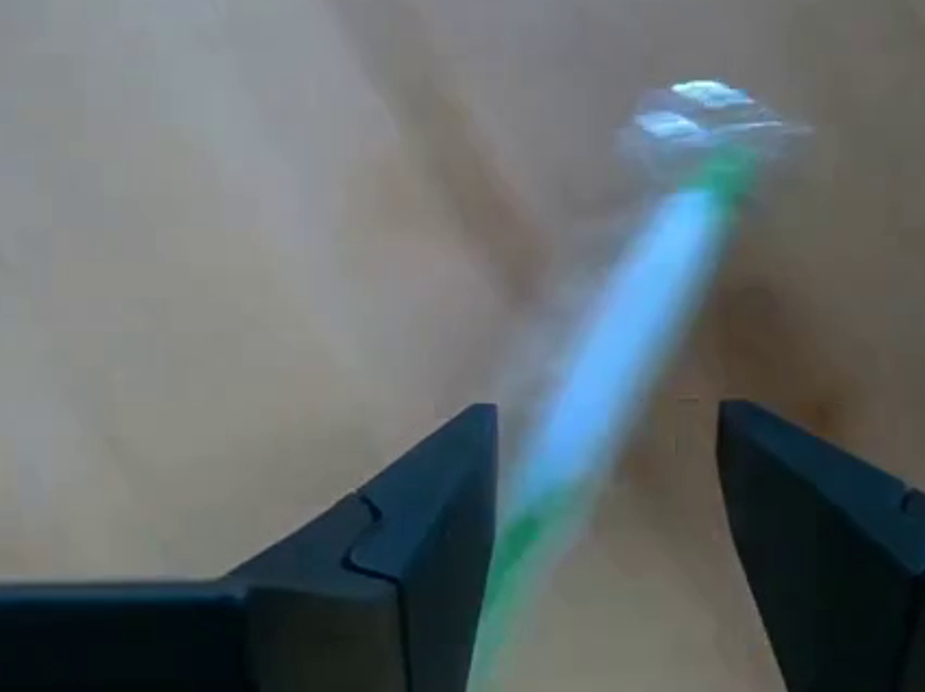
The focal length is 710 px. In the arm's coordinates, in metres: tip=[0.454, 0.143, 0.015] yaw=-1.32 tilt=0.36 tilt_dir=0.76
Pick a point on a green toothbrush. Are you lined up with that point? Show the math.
Green toothbrush: pixel (648, 285)
Where the gripper would land: (628, 406)
Error right in the image: about 0.003 m
Error up in the image: about 0.021 m
Image right, in the arm's axes = (cos(yaw), sin(yaw)) = (cos(-1.32), sin(-1.32)) = (0.248, -0.969)
Image up, in the arm's axes = (-sin(yaw), cos(yaw)) = (0.969, 0.248)
Move = error right * image right + error up * image up = 0.003 * (0.248, -0.969) + 0.021 * (0.969, 0.248) = (0.021, 0.002) m
Goal = tip + move = (0.454, 0.143) + (0.021, 0.002) = (0.475, 0.145) m
Length of the move = sqrt(0.021^2 + 0.002^2) = 0.021 m
Lined up (within 0.02 m)? 0.021 >= 0.02, so no
